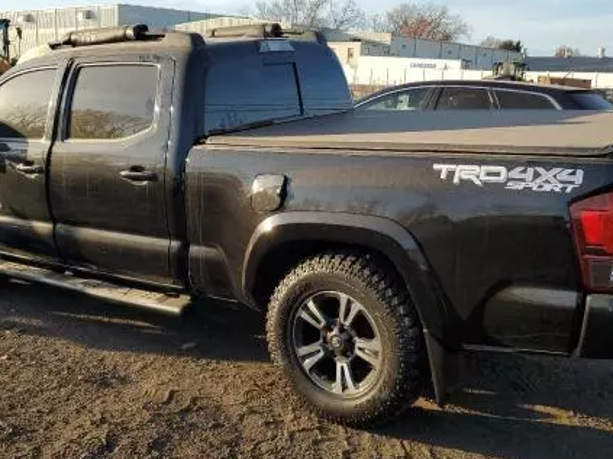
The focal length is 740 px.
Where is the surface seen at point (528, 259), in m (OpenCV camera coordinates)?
(0.91, 0.13, 3.04)

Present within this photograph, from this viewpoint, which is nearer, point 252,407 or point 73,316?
point 252,407

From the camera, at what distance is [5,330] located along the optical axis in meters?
4.98

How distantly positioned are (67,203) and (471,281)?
2.69 m

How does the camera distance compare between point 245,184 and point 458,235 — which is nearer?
point 458,235

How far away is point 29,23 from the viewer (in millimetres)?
65707

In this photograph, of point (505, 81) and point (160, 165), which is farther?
point (505, 81)

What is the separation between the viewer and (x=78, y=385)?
413 cm

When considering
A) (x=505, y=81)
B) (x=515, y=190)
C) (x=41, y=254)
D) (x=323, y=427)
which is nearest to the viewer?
(x=515, y=190)

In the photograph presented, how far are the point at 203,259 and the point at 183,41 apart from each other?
49.7 inches

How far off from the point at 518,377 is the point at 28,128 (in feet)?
11.6

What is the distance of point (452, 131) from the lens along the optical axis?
3988 millimetres

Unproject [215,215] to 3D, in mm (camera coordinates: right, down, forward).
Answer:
(-491, -78, 3954)

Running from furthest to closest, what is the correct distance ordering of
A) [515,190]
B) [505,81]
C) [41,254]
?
[505,81] > [41,254] > [515,190]

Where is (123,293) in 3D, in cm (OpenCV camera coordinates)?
(-113, 39, 453)

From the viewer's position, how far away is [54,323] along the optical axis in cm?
514

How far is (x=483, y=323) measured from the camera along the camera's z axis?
10.5 ft

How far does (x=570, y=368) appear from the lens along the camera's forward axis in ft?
14.7

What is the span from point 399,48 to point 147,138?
258 ft

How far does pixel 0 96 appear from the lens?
17.0 ft

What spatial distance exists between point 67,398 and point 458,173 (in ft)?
7.92

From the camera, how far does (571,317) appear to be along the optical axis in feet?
9.90

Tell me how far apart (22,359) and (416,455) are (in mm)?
2505
